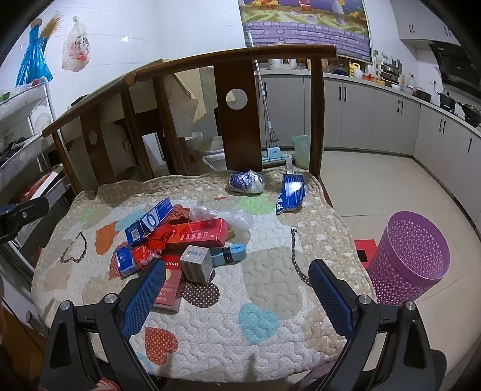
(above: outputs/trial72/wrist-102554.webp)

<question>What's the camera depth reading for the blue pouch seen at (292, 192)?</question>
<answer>37.5cm</answer>
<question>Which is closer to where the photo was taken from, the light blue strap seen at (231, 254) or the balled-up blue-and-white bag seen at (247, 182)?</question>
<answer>the light blue strap</answer>
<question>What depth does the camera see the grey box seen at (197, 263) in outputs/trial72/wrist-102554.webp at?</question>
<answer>24.1cm</answer>
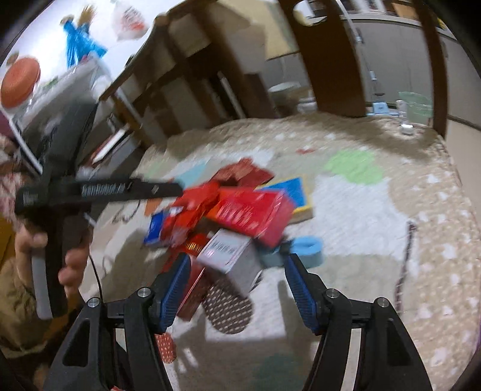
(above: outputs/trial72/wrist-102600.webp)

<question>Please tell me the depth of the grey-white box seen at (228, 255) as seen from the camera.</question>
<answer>14.0cm</answer>
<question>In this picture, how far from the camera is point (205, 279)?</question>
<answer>16.8cm</answer>
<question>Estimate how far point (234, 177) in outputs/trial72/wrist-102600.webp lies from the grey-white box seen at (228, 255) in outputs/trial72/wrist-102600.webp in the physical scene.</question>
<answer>10.9cm</answer>
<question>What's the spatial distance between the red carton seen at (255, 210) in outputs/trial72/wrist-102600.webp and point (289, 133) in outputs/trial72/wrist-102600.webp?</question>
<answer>23.2cm</answer>
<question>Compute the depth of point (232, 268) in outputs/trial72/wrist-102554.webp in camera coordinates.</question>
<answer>27.9cm</answer>
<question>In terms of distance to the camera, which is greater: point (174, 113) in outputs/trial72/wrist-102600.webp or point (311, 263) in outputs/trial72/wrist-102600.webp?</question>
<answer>point (174, 113) in outputs/trial72/wrist-102600.webp</answer>
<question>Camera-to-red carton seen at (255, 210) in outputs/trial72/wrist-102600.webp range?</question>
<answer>14.7cm</answer>
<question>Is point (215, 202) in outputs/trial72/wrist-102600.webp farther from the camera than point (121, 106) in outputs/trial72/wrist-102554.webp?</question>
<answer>nope</answer>
